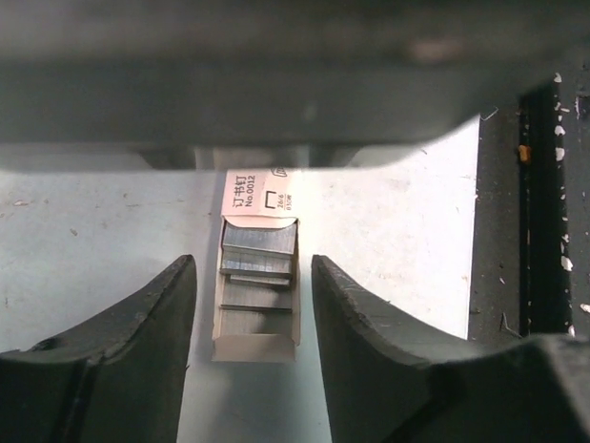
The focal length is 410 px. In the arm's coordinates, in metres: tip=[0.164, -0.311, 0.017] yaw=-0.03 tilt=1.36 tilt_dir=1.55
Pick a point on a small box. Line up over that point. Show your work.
Small box: pixel (256, 302)
Spot straight below the gripper: (253, 270)
Offset right in the image ≈ 0.001 m
Offset up in the image ≈ -0.010 m
Image right, in the arm's axes = (cos(yaw), sin(yaw)) = (cos(-0.03), sin(-0.03)) = (1.000, -0.030)
Image up, in the arm's axes = (-sin(yaw), cos(yaw)) = (0.030, 1.000)
Move = offset right × image right + offset up × image up = 0.001 × (1.000, -0.030) + (-0.010) × (0.030, 1.000) = (0.001, -0.010) m
New position = tip + move = (0.164, -0.311) + (0.001, -0.010) = (0.165, -0.321) m
Distance to move = √(0.001² + (-0.010)²) = 0.010 m
Lined up already (within 0.02 m)? 0.010 < 0.02, so yes
